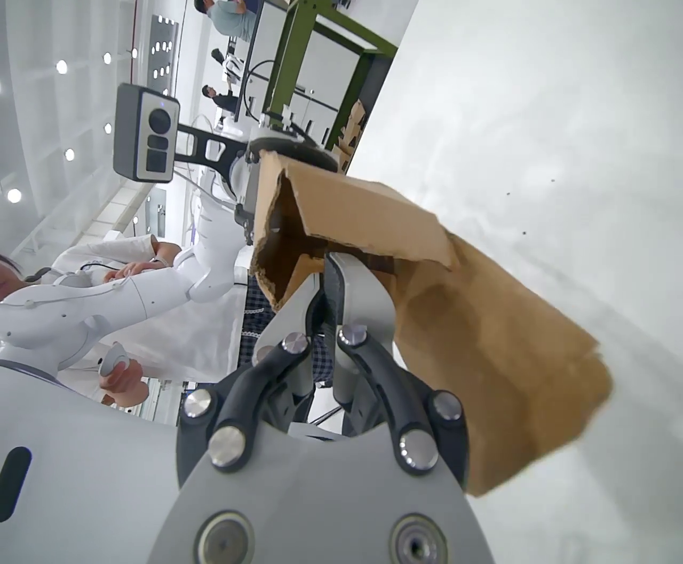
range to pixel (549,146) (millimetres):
221
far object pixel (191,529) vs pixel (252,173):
pixel (252,173)
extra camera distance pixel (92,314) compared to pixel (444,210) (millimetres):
78
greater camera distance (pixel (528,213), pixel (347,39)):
pixel (347,39)
